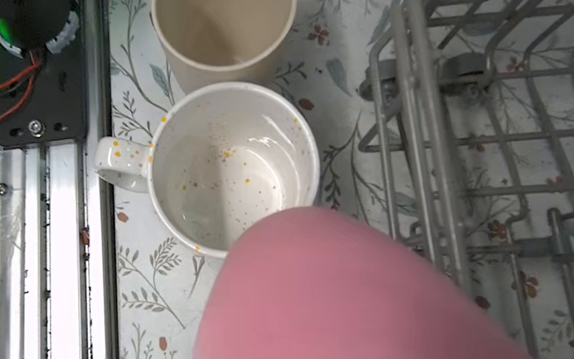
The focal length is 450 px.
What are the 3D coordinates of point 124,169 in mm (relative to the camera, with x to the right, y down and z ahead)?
(-91, -5, 237)

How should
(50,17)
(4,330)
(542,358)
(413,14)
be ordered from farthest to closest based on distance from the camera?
(542,358) > (50,17) > (4,330) > (413,14)

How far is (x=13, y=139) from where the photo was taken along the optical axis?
30.6cm

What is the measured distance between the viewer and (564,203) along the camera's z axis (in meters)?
0.352

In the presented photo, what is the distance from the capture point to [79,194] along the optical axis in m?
0.314

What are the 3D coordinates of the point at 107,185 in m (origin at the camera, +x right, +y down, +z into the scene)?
(-0.138, 0.005, 0.324)

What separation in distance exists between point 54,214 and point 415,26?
10.25 inches

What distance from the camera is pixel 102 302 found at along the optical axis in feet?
0.976

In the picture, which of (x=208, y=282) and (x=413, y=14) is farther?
(x=208, y=282)

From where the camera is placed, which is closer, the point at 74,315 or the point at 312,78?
the point at 74,315

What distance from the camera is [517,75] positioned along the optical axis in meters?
0.357

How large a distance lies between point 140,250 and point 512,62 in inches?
11.72

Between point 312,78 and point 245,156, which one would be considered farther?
point 312,78

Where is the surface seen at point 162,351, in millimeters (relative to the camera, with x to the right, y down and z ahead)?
(-86, 110, 296)

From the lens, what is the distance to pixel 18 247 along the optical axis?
295 mm

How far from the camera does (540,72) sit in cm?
36.1

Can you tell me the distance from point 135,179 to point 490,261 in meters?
0.240

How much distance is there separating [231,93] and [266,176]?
0.286 ft

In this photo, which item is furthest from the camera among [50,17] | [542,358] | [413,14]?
[542,358]

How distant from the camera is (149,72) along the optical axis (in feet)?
1.115

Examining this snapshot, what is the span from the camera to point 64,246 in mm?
304

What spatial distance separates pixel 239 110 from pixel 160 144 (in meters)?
0.056
